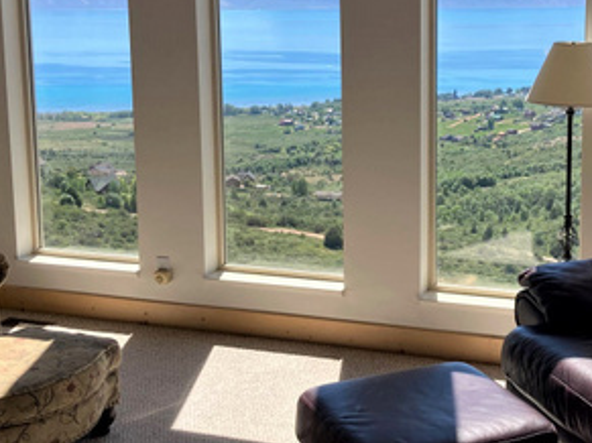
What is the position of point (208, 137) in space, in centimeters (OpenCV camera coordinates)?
(-46, -45, 512)

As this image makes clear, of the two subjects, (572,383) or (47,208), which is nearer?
(572,383)

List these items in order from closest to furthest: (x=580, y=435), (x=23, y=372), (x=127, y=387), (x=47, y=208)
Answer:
(x=580, y=435)
(x=23, y=372)
(x=127, y=387)
(x=47, y=208)

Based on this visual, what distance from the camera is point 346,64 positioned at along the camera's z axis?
465 cm

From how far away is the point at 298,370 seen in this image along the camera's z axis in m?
4.67

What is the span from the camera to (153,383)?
463cm

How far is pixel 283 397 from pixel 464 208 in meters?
1.27

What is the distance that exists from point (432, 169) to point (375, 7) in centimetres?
85

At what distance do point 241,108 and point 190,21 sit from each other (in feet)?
1.75

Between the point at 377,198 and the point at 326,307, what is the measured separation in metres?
0.65

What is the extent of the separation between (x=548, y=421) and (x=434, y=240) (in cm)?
177

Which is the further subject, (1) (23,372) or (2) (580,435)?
(1) (23,372)

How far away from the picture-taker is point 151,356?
496 cm

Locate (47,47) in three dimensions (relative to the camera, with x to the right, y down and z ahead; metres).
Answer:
(-1.38, -0.98, 5.46)

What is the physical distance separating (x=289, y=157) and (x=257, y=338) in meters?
0.97

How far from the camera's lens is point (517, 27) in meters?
4.39

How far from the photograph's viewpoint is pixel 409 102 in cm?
456

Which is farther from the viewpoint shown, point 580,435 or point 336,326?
point 336,326

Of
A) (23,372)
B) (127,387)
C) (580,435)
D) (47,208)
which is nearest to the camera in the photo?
(580,435)

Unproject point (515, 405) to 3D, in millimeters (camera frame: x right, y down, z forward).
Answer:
(723, 605, 3135)

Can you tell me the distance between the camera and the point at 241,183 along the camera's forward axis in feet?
17.1

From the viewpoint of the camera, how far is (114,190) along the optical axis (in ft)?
18.0

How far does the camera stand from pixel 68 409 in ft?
12.4
